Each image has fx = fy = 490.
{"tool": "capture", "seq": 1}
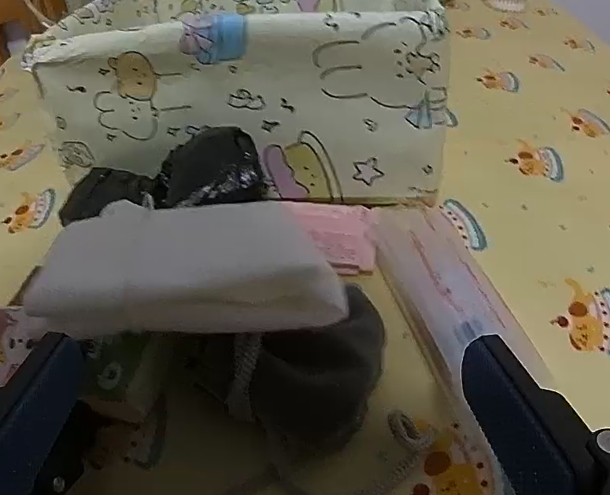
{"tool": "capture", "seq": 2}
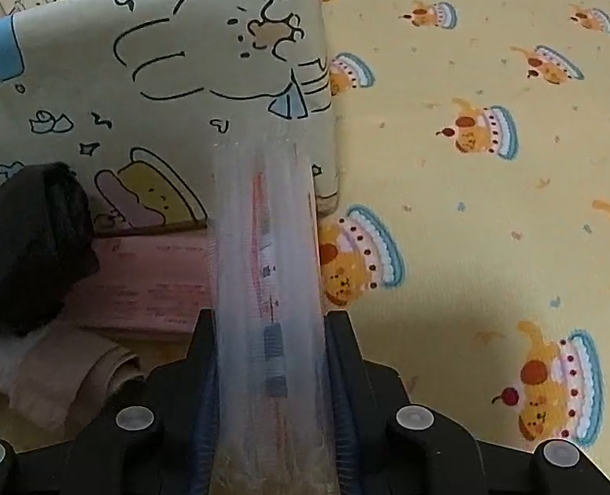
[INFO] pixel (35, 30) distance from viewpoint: 0.105 metres
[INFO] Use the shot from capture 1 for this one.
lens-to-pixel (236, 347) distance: 0.138 metres
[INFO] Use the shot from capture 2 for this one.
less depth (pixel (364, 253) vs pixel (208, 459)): pixel (208, 459)
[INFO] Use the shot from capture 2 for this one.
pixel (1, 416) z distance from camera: 0.138 metres
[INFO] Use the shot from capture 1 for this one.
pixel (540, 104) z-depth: 0.313 metres
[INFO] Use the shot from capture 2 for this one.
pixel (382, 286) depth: 0.158 metres
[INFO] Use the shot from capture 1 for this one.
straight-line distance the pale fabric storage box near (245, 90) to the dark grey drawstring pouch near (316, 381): 0.127 metres
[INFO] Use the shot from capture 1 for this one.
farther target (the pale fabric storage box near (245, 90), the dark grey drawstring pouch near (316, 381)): the pale fabric storage box
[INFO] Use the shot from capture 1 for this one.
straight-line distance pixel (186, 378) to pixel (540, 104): 0.298 metres
